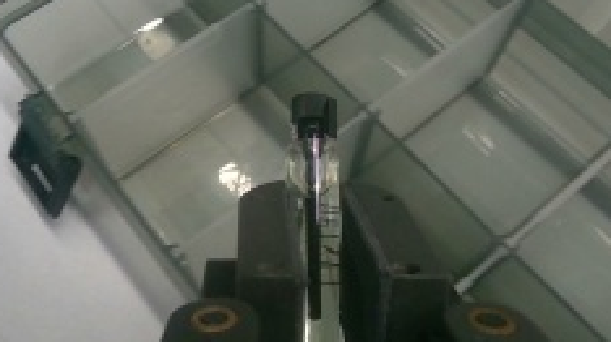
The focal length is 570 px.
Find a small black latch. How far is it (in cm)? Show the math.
Location: (45, 144)
Opposite edges: (21, 110), (73, 189)
Span in the image = sqrt((73 - 21)**2 + (189 - 110)**2) = 95 px
Real span ~ 2.7 cm
Depth = focal length * real span / span in the image = 570 * 2.7 / 95 = 16.2 cm
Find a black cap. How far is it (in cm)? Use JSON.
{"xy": [312, 105], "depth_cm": 9.4}
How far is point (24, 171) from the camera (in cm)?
18.2
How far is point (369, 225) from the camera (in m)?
0.09
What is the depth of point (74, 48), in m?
0.19
